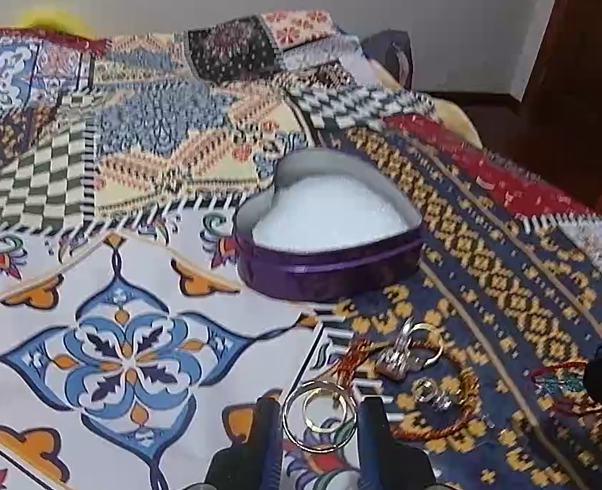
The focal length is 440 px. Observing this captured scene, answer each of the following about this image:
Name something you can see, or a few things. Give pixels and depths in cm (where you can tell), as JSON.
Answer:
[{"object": "purple heart-shaped tin", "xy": [332, 229], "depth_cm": 23.7}, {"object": "red-orange cord bracelet", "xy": [455, 413]}]

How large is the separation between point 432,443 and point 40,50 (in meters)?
0.645

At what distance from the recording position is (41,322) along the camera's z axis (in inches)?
7.21

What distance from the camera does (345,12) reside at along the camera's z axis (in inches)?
57.79

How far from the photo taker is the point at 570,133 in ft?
5.608

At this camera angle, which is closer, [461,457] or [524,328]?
[461,457]

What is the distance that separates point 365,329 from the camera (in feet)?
0.706

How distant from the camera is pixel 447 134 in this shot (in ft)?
1.296

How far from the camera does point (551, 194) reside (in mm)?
330

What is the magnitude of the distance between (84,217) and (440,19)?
5.868 ft

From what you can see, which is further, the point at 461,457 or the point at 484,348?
the point at 484,348

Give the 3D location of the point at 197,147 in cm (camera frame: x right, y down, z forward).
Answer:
(-7.4, -7.1, 31.1)

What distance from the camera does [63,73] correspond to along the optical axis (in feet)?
1.654

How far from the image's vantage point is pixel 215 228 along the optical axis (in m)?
0.269

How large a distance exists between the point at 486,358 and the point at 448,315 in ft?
0.103

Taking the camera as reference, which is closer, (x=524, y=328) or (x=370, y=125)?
(x=524, y=328)

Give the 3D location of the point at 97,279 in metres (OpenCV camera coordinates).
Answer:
(-0.111, 0.016, 0.224)

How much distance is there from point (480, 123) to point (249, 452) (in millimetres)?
2100
